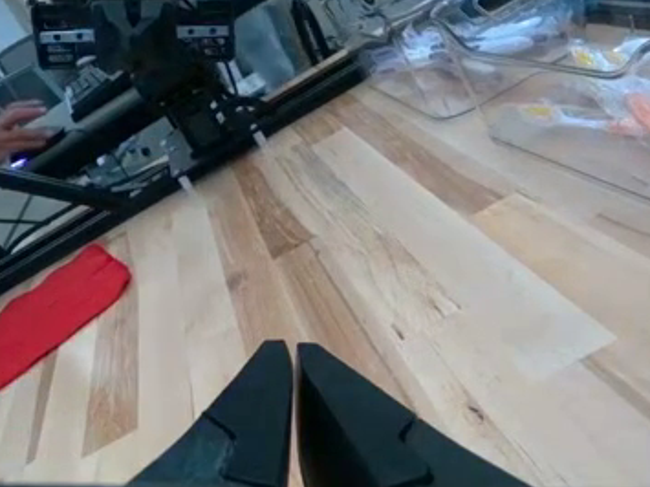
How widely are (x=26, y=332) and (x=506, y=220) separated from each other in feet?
1.575

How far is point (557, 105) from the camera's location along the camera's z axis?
1.612ft

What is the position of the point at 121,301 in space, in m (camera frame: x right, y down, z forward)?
(-0.195, 0.055, 0.547)

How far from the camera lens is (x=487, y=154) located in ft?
1.586

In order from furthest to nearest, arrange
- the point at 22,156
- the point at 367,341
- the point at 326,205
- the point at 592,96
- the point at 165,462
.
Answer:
the point at 22,156 > the point at 326,205 > the point at 592,96 > the point at 367,341 > the point at 165,462

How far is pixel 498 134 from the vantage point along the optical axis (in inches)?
19.67

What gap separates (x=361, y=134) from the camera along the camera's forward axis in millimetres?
622

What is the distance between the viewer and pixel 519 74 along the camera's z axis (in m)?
0.567

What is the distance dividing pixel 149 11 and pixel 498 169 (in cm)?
32.9

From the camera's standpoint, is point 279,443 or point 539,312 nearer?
point 279,443

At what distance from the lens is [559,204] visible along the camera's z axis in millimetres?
397

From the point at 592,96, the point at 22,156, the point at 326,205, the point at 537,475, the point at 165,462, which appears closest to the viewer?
the point at 165,462

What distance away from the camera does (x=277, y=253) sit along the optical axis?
1.634 ft

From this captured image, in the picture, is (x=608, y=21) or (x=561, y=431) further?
(x=608, y=21)

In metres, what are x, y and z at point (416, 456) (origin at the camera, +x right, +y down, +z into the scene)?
(0.010, 0.023, 0.066)

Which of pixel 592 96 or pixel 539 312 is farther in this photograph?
pixel 592 96

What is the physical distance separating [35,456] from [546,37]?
0.568 metres

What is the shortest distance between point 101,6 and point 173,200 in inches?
10.18

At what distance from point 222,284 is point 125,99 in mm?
728

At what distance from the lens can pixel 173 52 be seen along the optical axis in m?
0.554

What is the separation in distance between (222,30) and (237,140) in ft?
0.639

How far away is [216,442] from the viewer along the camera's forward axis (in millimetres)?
66

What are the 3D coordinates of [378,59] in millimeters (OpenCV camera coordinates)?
(60, -219, 733)
